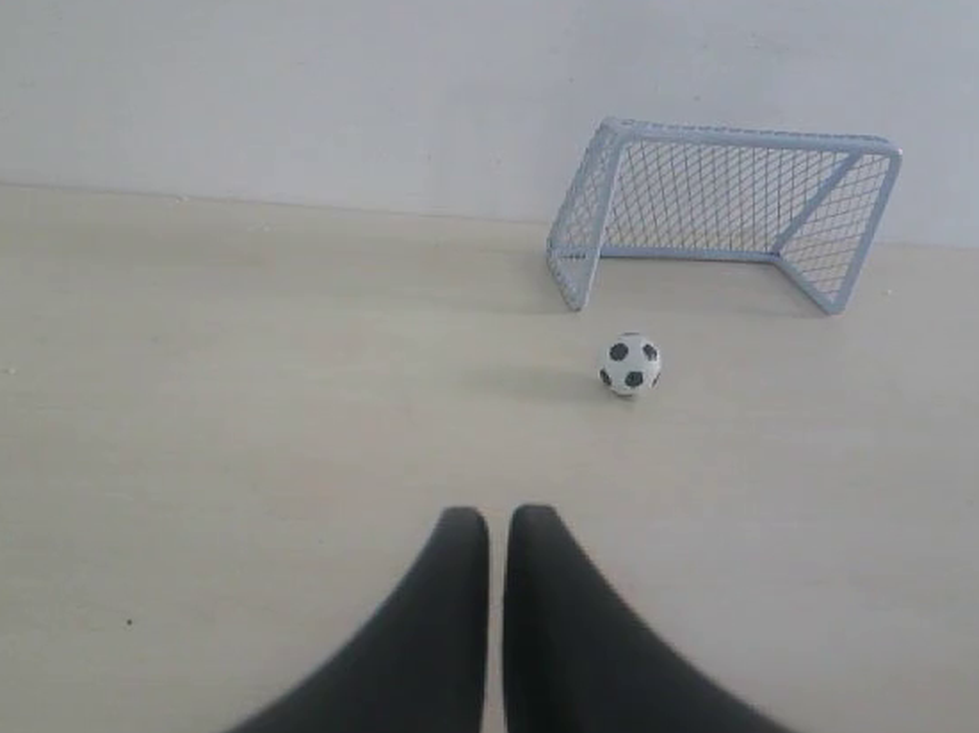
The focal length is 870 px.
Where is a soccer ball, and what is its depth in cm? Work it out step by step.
Pixel: (632, 360)
Edges: (630, 333), (630, 395)
Size in the image = 395 - 333 = 62 px
True size: about 3.6 cm
Distance from the camera = focal length * true size / size in the image = 870 * 3.6 / 62 = 50.5 cm
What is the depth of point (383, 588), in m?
0.36
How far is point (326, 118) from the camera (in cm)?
65.6
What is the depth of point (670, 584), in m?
0.38
